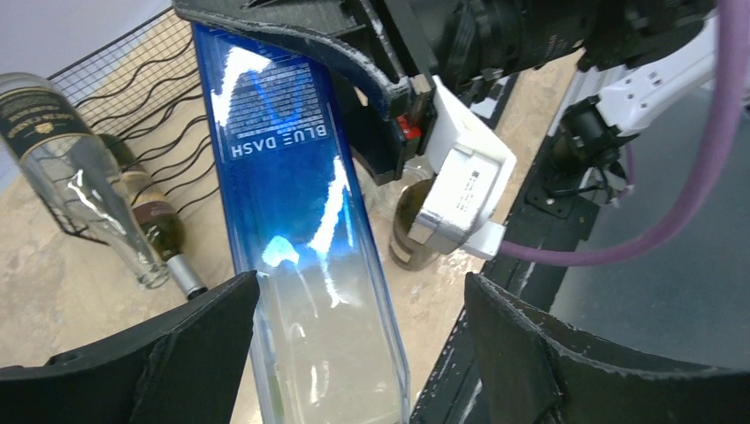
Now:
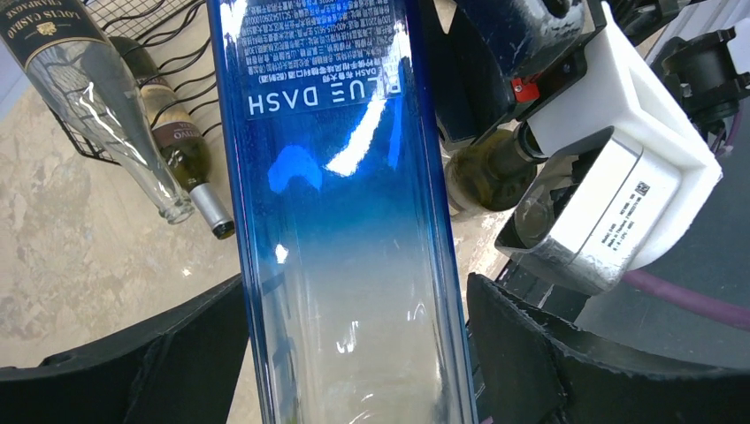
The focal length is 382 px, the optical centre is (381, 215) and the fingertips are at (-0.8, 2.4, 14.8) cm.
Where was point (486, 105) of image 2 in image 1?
[393, 146]
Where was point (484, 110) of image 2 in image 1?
[393, 150]
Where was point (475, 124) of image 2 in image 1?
[391, 161]
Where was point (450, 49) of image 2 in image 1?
[367, 113]
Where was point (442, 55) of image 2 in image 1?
[360, 113]
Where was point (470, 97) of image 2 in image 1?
[382, 139]
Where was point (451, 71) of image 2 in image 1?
[367, 123]
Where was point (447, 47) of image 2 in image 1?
[364, 112]
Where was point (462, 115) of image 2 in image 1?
[380, 156]
